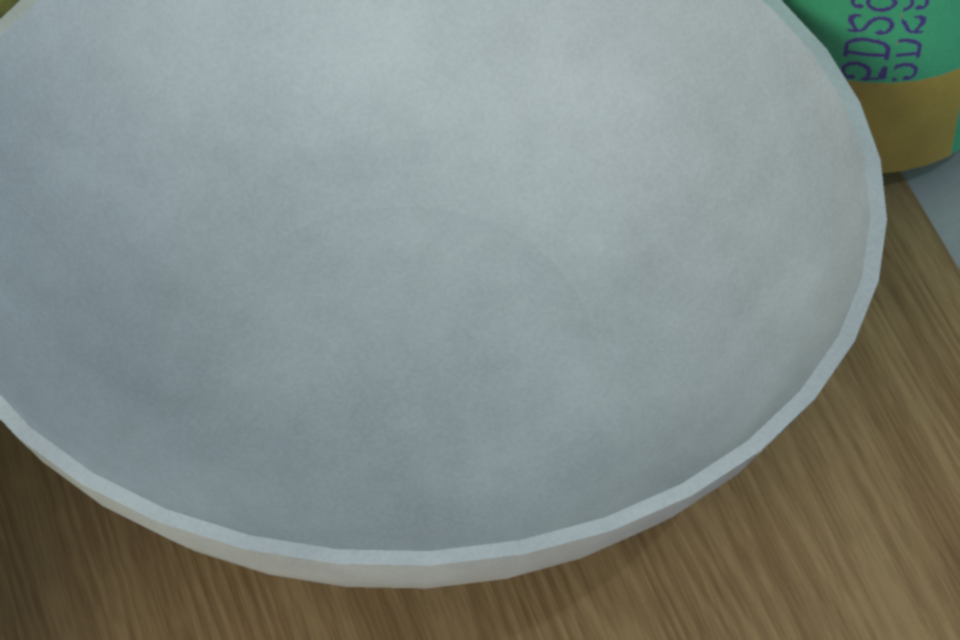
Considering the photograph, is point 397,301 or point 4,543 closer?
point 4,543

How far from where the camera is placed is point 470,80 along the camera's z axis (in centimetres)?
62.2

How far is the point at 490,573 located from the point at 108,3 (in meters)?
0.161

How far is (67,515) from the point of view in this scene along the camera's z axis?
1.849 feet

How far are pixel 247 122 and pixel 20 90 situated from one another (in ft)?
0.171

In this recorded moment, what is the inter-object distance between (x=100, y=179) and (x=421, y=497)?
9.5 cm

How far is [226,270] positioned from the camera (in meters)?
0.601

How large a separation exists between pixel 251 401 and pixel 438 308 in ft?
0.143

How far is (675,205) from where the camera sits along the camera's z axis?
0.601 m

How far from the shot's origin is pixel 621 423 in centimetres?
57.4

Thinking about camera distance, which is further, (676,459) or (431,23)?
(431,23)

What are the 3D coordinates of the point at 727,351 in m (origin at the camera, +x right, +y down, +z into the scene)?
(0.047, 0.006, 0.572)

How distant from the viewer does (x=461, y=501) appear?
0.561 meters

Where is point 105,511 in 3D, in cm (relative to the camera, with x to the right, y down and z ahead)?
(-7.0, 3.6, 56.4)

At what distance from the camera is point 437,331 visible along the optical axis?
0.591 metres

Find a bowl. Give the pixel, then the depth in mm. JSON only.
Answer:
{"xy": [421, 267], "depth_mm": 602}

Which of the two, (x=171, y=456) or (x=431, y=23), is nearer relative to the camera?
(x=171, y=456)

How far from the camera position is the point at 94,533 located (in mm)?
561
